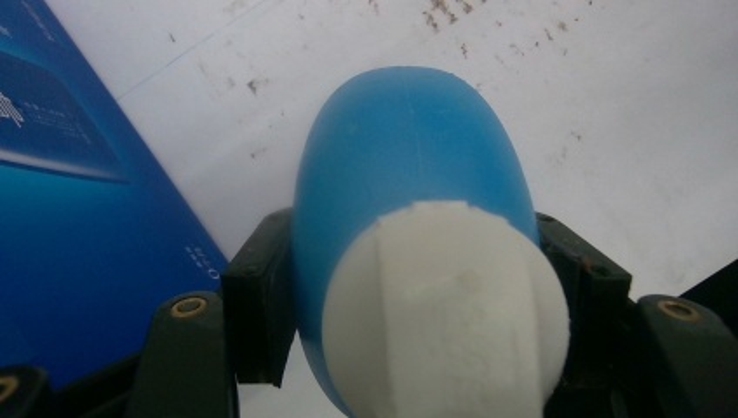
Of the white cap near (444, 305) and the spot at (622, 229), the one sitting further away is the spot at (622, 229).
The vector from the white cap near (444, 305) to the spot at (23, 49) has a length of 22.9 centimetres.
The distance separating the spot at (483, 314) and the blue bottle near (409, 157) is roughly 3.5 centimetres.
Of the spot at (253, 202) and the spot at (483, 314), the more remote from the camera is the spot at (253, 202).
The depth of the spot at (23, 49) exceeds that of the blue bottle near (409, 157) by 10.1 centimetres.
